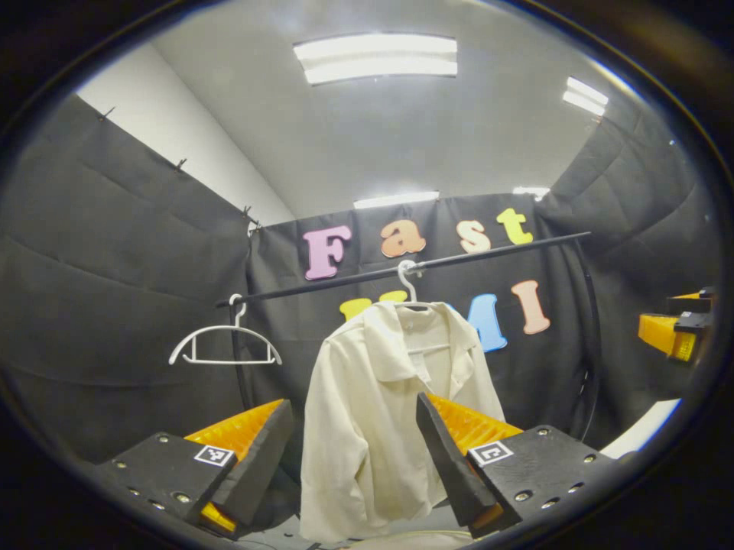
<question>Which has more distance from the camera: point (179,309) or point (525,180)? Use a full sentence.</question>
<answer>Seen from the camera, of point (525,180) and point (179,309) the further one is point (525,180).</answer>
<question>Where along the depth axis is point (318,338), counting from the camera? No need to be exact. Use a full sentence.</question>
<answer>Judging by eye, point (318,338) is 41 inches from the camera.</answer>
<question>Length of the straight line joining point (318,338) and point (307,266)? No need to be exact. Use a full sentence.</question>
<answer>From point (318,338) to point (307,266) it is 18 inches.</answer>
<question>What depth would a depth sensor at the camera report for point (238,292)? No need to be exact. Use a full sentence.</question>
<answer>Point (238,292) is at a depth of 45 inches.</answer>
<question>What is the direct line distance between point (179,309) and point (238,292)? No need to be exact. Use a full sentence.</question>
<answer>The segment joining point (179,309) and point (238,292) has a length of 16 inches.</answer>
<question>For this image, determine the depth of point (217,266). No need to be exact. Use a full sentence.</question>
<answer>Relative to the camera, point (217,266) sits at a depth of 42 inches.</answer>
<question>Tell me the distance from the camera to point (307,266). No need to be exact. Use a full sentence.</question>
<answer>Relative to the camera, point (307,266) sits at a depth of 50 inches.</answer>
